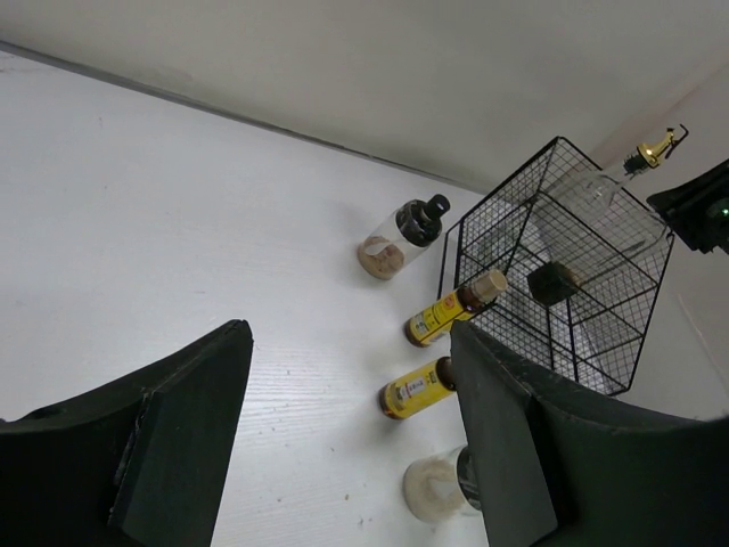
By what amount is the spot at pixel x=363, y=368 deeper than the spot at pixel x=178, y=434 in mm? Just the number. 431
hey which is further back, the spot at pixel x=435, y=280 or the spot at pixel x=82, y=389 spot at pixel x=435, y=280
distance from the spot at pixel x=685, y=30 to the basket at x=570, y=331 in mm? Just the number. 511
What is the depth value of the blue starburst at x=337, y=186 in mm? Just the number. Blue starburst not visible
